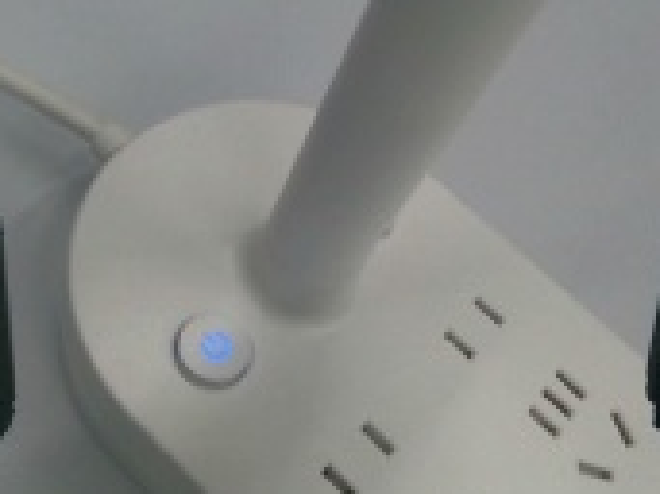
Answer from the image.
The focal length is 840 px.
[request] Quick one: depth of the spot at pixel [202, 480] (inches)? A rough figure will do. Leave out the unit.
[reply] 6
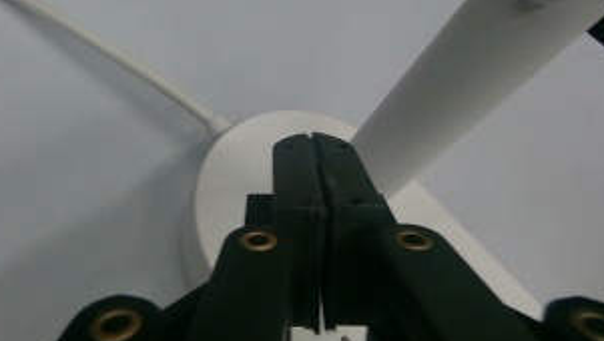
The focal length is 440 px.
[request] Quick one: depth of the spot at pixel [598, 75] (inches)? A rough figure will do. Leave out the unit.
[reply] 15
